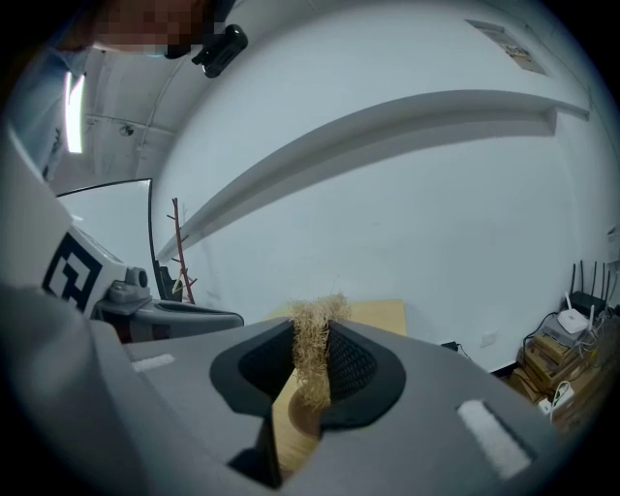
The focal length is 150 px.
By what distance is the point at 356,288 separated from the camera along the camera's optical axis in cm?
58.9

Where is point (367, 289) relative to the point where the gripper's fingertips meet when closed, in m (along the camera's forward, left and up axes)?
(0.463, -0.236, -0.125)

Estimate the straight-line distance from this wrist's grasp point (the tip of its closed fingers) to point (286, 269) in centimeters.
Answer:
65.4

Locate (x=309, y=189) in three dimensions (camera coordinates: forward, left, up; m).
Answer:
(0.646, 0.012, 0.261)

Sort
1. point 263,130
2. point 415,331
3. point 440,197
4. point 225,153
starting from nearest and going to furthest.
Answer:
point 440,197 < point 415,331 < point 263,130 < point 225,153

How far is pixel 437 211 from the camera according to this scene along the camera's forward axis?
42.8cm

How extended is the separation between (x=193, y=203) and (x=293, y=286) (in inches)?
39.03

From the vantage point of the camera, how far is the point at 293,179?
26.74 inches

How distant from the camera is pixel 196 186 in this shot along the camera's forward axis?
88.8 cm

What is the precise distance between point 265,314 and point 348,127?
1066 millimetres

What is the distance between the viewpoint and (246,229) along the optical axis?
33.59 inches

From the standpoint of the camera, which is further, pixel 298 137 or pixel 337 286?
pixel 337 286

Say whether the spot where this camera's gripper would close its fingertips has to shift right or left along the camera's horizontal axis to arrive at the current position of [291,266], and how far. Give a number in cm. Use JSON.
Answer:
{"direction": "left", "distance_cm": 9.9}

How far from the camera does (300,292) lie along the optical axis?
716 mm

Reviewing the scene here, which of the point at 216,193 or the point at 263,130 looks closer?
the point at 263,130

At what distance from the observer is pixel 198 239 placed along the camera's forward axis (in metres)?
1.191

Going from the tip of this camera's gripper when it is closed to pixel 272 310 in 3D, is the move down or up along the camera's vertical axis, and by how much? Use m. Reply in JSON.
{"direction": "down", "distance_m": 0.334}

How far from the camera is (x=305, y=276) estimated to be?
27.38 inches

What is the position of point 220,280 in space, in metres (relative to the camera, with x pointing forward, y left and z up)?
(1.060, 0.745, -0.280)

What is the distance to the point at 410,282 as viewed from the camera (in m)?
0.493

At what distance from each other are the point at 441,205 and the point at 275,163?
0.719 meters

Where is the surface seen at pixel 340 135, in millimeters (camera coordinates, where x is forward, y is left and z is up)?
(512, -117, 457)

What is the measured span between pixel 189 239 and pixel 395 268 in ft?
5.991

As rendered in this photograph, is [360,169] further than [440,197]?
Yes

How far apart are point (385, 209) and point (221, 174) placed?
87.7 centimetres

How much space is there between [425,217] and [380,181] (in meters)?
0.218

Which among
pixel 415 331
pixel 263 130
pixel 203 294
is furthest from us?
pixel 203 294
